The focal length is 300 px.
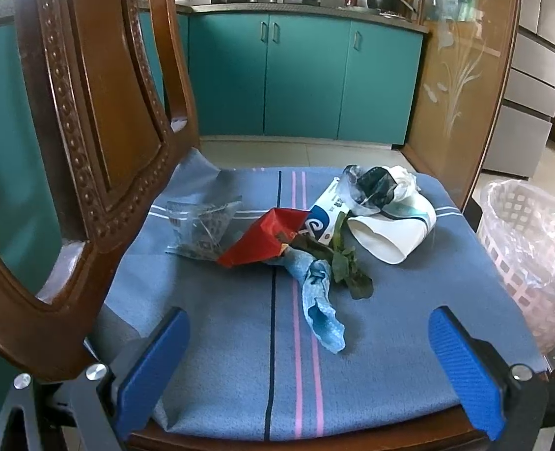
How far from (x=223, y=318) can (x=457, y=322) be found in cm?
20.7

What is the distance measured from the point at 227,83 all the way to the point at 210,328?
1.512 meters

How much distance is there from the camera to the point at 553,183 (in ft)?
5.322

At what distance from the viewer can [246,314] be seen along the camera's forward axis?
0.261 m

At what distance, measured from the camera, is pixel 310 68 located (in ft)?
4.701

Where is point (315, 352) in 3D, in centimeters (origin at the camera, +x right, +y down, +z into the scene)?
(2.9, 10.3, 22.7)

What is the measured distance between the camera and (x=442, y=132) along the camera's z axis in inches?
49.32

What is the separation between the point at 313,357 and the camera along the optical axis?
0.224m

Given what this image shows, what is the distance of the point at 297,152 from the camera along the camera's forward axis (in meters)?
1.601

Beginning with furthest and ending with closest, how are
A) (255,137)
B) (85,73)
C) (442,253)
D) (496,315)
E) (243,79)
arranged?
(255,137) > (243,79) > (442,253) > (496,315) > (85,73)

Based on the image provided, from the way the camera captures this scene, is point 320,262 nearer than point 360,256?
Yes

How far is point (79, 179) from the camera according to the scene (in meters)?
0.184

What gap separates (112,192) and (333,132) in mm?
1583

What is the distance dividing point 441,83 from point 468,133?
37.8cm

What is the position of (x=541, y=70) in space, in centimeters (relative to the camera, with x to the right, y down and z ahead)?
(156.7, -96.3, 111.2)

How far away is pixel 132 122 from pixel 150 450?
0.952 feet

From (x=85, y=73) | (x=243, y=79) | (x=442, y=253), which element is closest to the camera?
(x=85, y=73)

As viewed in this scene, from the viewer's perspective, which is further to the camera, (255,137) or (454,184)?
(255,137)

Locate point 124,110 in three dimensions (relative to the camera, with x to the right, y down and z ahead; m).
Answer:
(-0.150, -0.109, 0.250)

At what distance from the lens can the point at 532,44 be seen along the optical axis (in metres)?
1.033

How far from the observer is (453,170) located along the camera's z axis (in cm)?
116.3

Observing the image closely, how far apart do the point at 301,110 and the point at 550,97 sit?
1655 mm
